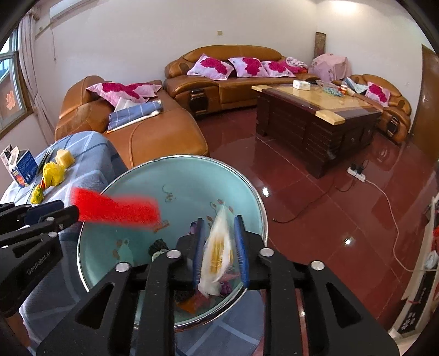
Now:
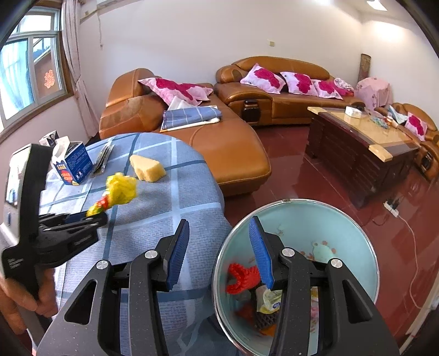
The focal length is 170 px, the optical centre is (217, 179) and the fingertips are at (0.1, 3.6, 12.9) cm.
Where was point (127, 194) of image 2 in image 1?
[56, 178]
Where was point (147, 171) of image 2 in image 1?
[61, 158]
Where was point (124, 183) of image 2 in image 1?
[54, 170]
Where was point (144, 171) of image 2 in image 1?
[59, 158]
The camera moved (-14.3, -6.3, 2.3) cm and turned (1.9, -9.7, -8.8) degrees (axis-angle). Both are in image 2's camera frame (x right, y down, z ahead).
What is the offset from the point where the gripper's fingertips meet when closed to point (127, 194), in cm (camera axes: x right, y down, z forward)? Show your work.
Same point in image 1: (56, 178)
Lens distortion: too large to triangulate
Depth by eye ≈ 21.0 cm
Right of the camera ≈ -12.4 cm
Down from the camera ≈ 2.0 cm
Offset = (right, down, depth) - fingertips = (-12.4, 2.0, 21.0) - (0.1, 3.6, 12.9) = (-12.5, -1.6, 8.1) cm
Between the fingers? no
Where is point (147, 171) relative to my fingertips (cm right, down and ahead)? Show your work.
Same point in image 1: (61, 158)
Lens distortion: too large to triangulate
Depth by eye ≈ 24.7 cm
Right of the camera ≈ -10.8 cm
Down from the camera ≈ -1.2 cm
Offset = (right, down, depth) - fingertips = (-10.8, -1.2, 24.7) - (0.1, 3.6, 12.9) = (-10.9, -4.8, 11.8) cm
Between the fingers? no
